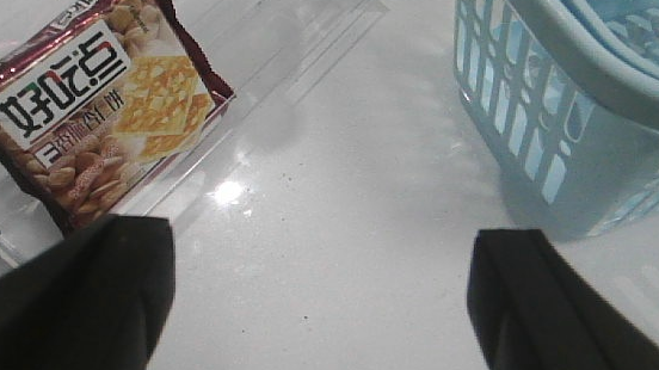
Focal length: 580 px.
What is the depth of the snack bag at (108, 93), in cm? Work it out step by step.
Actual span ~ 13.7 cm
Endpoints: (8, 168), (188, 35)
Apparent span = sqrt((188 - 8)**2 + (168 - 35)**2) = 224 px
Depth = focal length * actual span / apparent span = 580 * 13.7 / 224 = 35.5 cm
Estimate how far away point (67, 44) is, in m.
0.330
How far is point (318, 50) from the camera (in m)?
0.487
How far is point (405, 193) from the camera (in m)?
0.406
